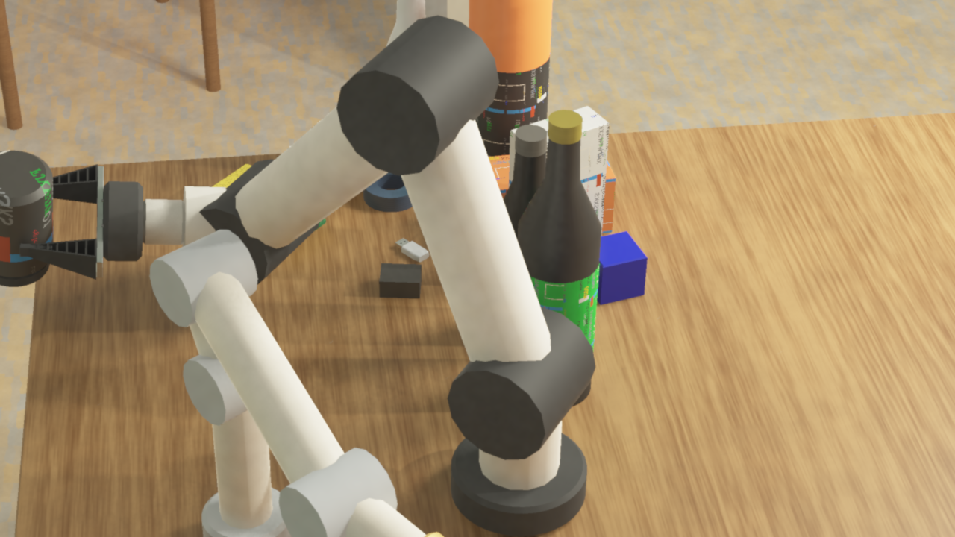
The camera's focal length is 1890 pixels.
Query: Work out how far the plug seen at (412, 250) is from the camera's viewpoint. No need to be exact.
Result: Approx. 198 cm
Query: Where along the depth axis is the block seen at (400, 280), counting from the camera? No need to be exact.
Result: Approx. 192 cm
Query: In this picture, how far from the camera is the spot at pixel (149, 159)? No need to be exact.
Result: Approx. 342 cm
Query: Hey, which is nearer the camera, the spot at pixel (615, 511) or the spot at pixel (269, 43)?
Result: The spot at pixel (615, 511)
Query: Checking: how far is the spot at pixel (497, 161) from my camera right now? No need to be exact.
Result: Approx. 201 cm
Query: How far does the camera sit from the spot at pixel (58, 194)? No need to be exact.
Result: Approx. 187 cm
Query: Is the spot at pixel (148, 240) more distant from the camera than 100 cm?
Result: Yes
